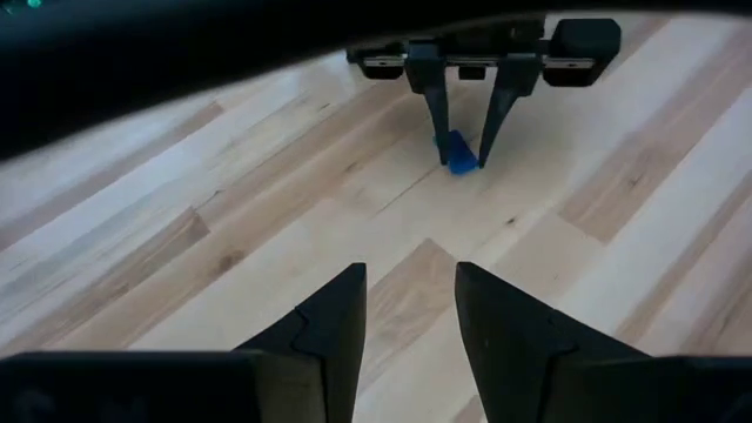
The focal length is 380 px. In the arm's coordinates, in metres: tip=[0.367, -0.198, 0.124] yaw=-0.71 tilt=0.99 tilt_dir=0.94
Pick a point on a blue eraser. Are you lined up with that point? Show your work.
Blue eraser: at (463, 162)
Where the gripper would land if lowered vertically: (425, 385)
Offset right in the picture ≈ 0.042 m
Offset up in the picture ≈ 0.163 m
Picture right, in the arm's axes = (cos(yaw), sin(yaw)) = (cos(-0.71), sin(-0.71)) = (0.758, -0.652)
Picture up, in the arm's axes = (-sin(yaw), cos(yaw)) = (0.652, 0.758)
Move = offset right · picture right + offset up · picture up = 0.042 · (0.758, -0.652) + 0.163 · (0.652, 0.758) = (0.138, 0.096) m
Goal = tip + move = (0.367, -0.198) + (0.138, 0.096) = (0.505, -0.102) m
Distance to move = √(0.138² + 0.096²) = 0.168 m
Lined up (within 0.02 m)? 0.168 ≥ 0.02, so no
